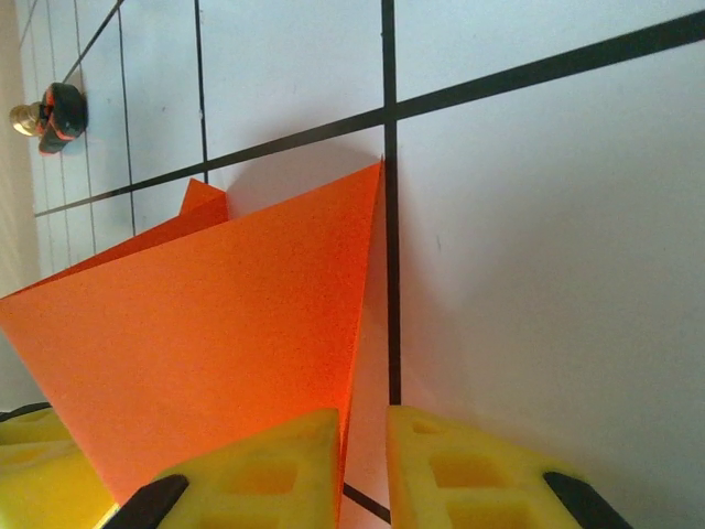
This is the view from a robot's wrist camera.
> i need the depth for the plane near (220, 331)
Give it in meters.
That's 0.108 meters.
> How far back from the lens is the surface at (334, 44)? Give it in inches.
I'd estimate 4.4 inches.
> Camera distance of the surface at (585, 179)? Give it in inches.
Looks like 2.8 inches.
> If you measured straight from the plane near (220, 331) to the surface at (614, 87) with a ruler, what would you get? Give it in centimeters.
approx 9.4 centimeters
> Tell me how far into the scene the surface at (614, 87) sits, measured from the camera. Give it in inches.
2.6 inches.
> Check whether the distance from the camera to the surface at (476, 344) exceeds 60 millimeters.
yes
